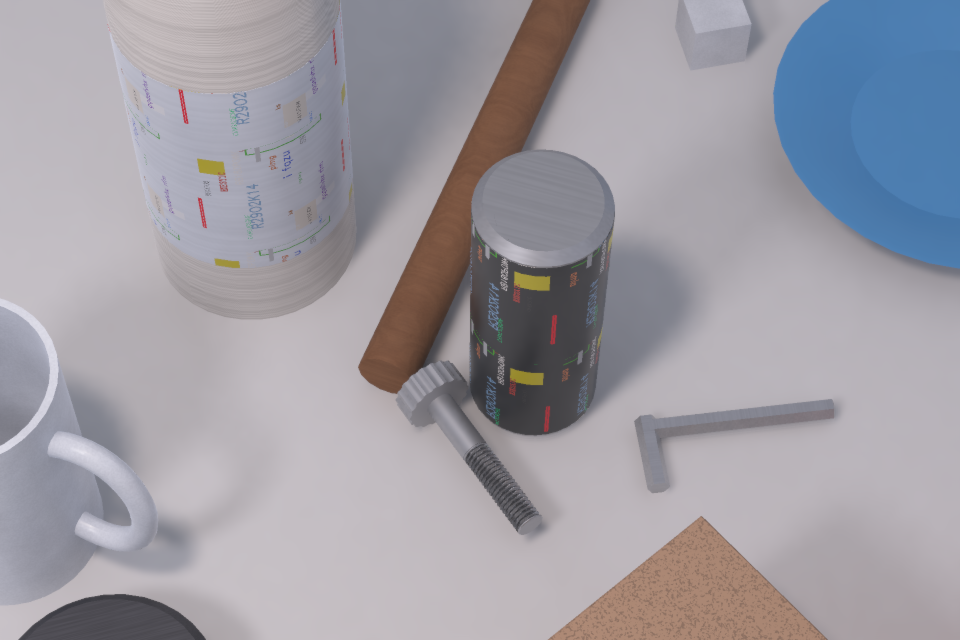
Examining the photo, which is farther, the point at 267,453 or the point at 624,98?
the point at 624,98

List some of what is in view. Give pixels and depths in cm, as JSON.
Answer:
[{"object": "can", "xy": [538, 289], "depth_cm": 77.1}, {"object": "cube", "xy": [713, 32], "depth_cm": 95.3}]

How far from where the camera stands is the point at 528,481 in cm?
85.8

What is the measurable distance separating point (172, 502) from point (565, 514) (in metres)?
0.160

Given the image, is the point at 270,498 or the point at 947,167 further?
the point at 947,167

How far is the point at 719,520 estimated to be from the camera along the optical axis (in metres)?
0.849

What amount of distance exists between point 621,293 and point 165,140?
218 millimetres

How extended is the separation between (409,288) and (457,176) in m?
0.062

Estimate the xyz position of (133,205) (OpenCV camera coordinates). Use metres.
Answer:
(-0.154, -0.051, 0.930)

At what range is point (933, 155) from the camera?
944mm

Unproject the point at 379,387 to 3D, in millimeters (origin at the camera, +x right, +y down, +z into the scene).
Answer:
(-42, 28, 878)

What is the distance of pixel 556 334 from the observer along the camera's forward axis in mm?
798

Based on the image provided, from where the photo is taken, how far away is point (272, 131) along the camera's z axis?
0.793 m

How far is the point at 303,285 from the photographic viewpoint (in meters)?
0.888

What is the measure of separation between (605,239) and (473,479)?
14.1 cm

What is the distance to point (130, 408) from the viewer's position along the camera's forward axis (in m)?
0.874

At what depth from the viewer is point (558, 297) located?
2.547ft
